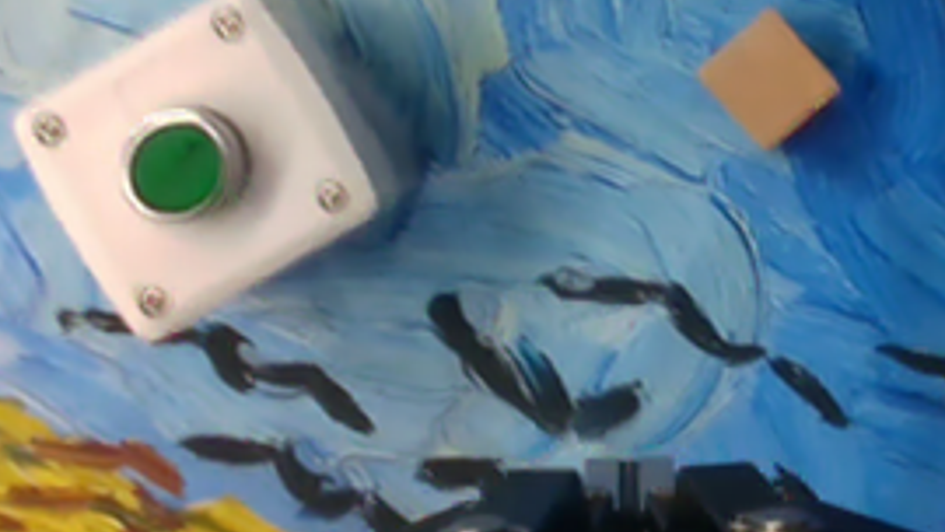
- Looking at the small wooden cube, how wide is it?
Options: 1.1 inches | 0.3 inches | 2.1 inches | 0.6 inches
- 1.1 inches
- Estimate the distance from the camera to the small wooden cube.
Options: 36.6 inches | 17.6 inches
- 17.6 inches
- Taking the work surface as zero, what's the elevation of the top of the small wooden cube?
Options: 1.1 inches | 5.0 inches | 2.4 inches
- 1.1 inches
